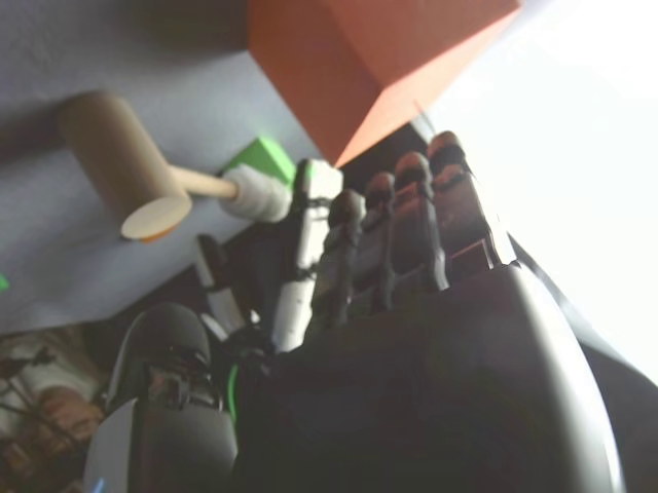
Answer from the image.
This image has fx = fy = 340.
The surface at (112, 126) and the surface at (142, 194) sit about 1.7 inches from each other.
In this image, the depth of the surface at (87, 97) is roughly 7.1 inches.
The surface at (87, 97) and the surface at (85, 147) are 1.2 inches apart.
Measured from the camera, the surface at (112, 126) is 7.1 inches away.
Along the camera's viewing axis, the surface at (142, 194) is 6.8 inches out.
